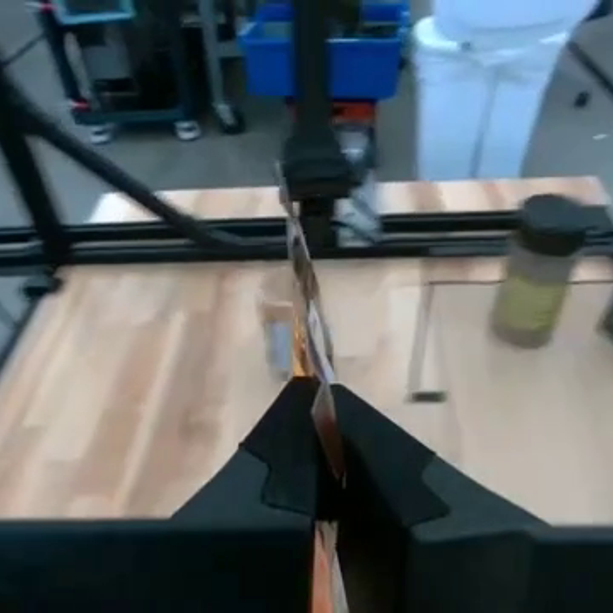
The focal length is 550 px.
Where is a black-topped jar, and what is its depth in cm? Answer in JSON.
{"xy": [550, 232], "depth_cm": 33.6}
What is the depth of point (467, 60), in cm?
164.1
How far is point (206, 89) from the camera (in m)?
2.705
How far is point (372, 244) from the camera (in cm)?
72.3
